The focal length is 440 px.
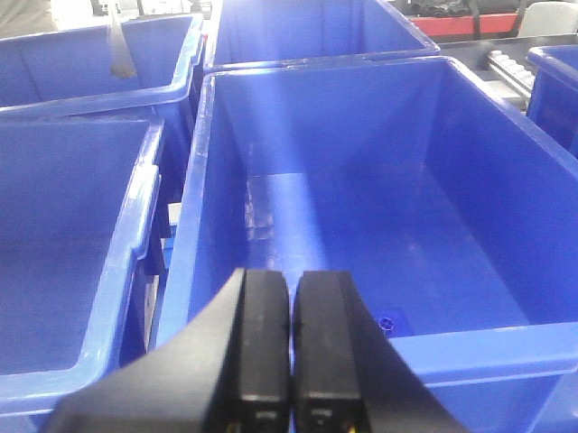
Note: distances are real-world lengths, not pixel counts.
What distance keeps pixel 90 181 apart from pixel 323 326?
0.51 m

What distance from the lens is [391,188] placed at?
2.168 ft

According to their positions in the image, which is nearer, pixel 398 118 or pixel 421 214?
pixel 421 214

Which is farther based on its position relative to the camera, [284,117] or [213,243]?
[284,117]

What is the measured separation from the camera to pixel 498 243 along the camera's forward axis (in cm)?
50.5

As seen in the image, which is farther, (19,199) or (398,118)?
(398,118)

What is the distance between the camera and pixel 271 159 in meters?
0.69

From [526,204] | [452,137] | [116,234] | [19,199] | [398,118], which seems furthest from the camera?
[398,118]

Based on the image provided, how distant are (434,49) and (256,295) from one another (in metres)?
0.64

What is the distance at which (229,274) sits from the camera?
46.4 cm

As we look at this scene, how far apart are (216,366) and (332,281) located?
0.154ft

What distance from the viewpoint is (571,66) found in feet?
2.06

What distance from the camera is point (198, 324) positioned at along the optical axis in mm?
90

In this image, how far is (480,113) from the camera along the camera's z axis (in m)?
0.53

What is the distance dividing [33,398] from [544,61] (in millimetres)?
665

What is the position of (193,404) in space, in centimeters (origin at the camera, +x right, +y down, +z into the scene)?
(-1.2, 3.0, 6.4)

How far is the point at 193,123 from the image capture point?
0.54m

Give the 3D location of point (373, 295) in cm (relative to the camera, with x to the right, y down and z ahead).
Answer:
(10.5, 10.9, 49.6)

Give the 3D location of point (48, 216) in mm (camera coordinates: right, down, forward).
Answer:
(-291, 25, 567)

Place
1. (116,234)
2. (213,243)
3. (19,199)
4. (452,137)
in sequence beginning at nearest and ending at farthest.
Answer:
(116,234) < (213,243) < (19,199) < (452,137)

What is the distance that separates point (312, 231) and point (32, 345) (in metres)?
0.34

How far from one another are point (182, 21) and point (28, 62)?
0.933 feet

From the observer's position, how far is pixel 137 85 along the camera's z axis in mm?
832
